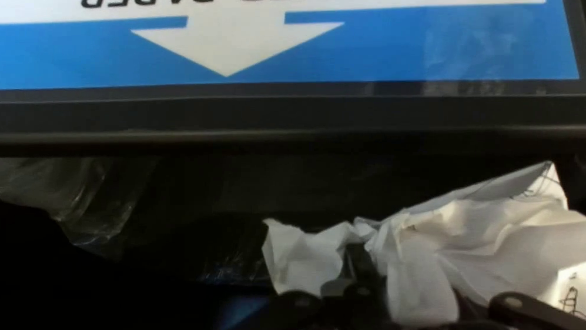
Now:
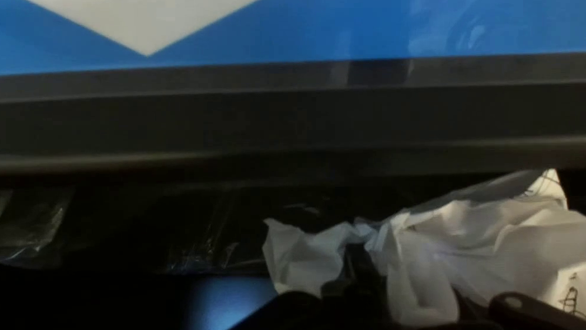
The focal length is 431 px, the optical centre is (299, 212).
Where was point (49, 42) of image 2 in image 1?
[172, 66]
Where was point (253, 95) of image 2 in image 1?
[290, 99]
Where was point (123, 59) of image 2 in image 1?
[215, 77]
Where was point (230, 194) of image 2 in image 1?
[261, 216]
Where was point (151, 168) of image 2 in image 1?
[226, 140]
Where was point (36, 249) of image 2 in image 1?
[108, 237]
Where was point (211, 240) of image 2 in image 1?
[242, 256]
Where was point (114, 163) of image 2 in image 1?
[205, 136]
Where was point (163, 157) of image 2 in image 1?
[234, 133]
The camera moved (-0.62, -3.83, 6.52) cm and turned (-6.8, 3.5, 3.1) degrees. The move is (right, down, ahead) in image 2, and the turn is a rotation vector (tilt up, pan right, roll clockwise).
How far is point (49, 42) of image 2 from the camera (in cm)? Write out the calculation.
Match in image 1: (172, 66)
Lens distortion: small
Without the rotation = (172, 66) rotated by (6.8, -3.5, -3.1) degrees = (126, 11)
Disparity in x = 126 − 49 = 77 px
Pixels from centre = 126 − 299 = -173 px
Depth = (focal length × move right − pixels from centre × move ahead) ÷ disparity = (431 × (-0.62) − (-173) × 6.52) ÷ 77 = (-267.22 − (-1127.96)) ÷ 77 = 860.74 ÷ 77 = 11.2 cm
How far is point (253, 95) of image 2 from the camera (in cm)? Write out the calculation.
Match in image 1: (290, 99)
Lens distortion: small
Without the rotation = (290, 99) rotated by (6.8, -3.5, -3.1) degrees = (255, 43)
Disparity in y = 43 − 95 = -52 px
Pixels from centre = 43 − 212 = -169 px
Depth = (focal length × move down − pixels from centre × move ahead) ÷ disparity = (431 × (-3.83) − (-169) × 6.52) ÷ (-52) = (-1650.73 − (-1101.88)) ÷ (-52) = -548.85 ÷ (-52) = 10.6 cm
